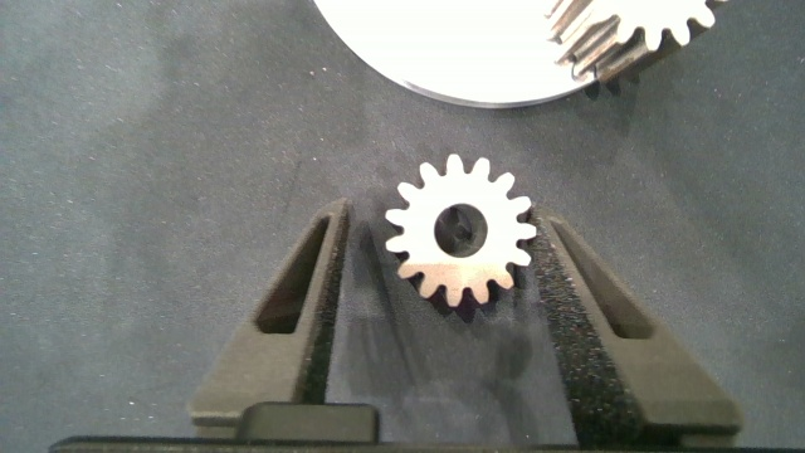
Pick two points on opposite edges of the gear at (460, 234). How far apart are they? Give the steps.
True size ≈ 3.9 cm
Opposite edges: (460, 160), (460, 301)
Apparent size = 301 - 160 = 141 px
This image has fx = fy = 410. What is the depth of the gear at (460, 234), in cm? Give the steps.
Distance = focal length · true size / apparent size = 410 · 3.9 / 141 = 11.3 cm
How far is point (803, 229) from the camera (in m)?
0.148
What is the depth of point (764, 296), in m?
0.147
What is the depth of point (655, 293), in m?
0.145
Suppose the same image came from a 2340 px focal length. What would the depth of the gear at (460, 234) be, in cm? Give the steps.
Distance = focal length · true size / apparent size = 2340 · 3.9 / 141 = 64.7 cm
